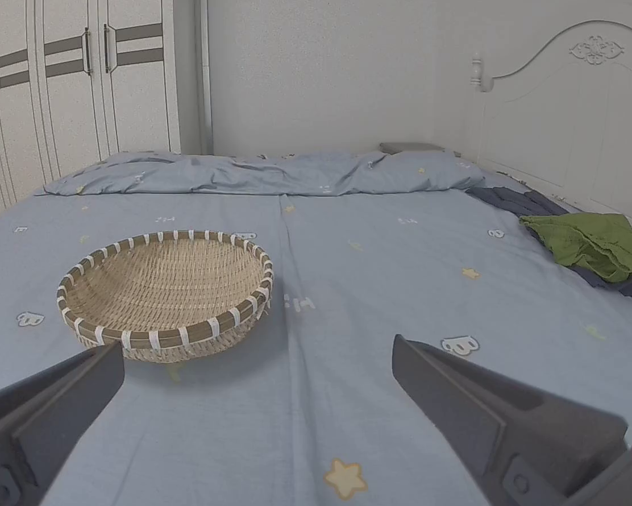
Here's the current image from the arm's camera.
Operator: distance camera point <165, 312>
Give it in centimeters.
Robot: 38.6 cm
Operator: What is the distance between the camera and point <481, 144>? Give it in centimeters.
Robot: 139.5 cm
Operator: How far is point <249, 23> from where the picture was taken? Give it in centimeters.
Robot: 142.3 cm
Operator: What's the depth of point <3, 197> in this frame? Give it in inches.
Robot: 45.5 in
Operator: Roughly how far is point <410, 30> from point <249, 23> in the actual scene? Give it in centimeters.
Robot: 107.2 cm
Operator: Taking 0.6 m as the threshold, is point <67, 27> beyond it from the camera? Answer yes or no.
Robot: yes
